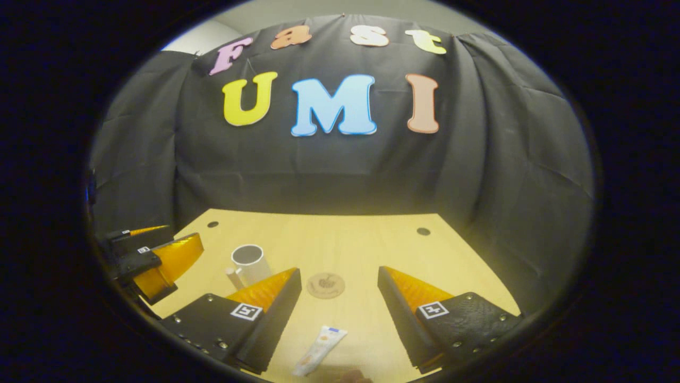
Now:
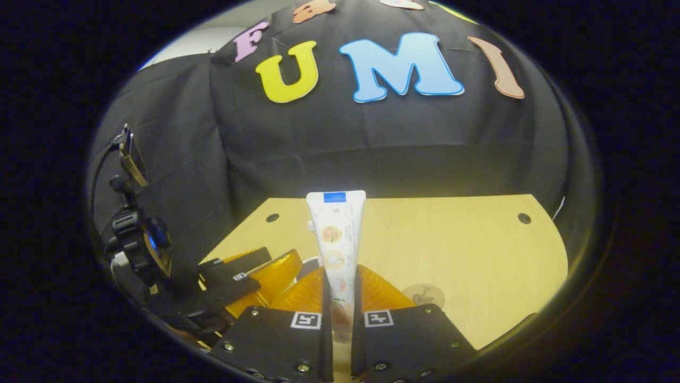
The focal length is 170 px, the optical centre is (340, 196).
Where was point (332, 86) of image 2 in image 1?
[278, 117]
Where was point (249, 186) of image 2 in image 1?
[193, 196]
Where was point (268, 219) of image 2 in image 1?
[209, 225]
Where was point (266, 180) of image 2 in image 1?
[209, 192]
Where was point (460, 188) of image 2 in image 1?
[367, 207]
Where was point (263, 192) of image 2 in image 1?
[205, 202]
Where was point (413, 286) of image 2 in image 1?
[319, 274]
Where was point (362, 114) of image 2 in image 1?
[295, 145]
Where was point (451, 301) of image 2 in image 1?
[350, 284]
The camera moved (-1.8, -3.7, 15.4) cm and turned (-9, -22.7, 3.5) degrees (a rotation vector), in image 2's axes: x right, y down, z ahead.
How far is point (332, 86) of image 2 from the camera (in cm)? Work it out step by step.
Match in image 1: (278, 117)
Lens distortion: too large to triangulate
Depth: about 49.2 cm
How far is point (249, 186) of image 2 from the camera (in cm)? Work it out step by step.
Match in image 1: (193, 196)
Lens distortion: too large to triangulate
Depth: about 87.6 cm
